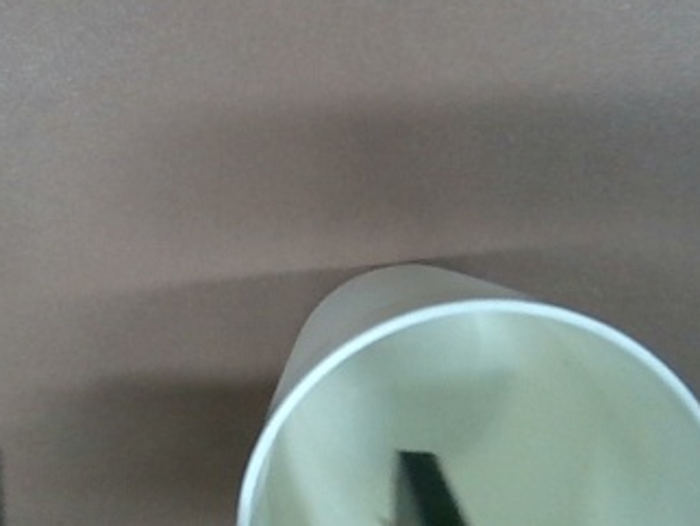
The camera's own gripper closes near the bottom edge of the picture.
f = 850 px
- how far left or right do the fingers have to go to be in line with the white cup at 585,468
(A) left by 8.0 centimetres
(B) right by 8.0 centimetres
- (B) right by 8.0 centimetres
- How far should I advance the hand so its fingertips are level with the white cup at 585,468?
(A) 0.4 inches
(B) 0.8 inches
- (A) 0.4 inches
